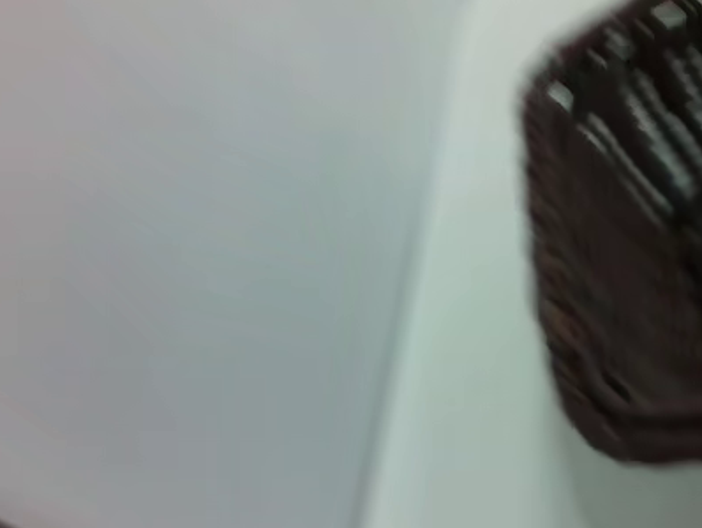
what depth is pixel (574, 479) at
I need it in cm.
44.4 centimetres

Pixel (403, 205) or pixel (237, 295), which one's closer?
pixel (237, 295)

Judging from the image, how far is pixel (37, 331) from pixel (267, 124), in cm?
16.9 centimetres

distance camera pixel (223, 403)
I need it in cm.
43.7 centimetres

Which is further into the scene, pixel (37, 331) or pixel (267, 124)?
pixel (267, 124)

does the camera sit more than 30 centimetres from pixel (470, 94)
yep

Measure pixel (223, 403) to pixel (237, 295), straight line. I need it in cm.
4.8 centimetres

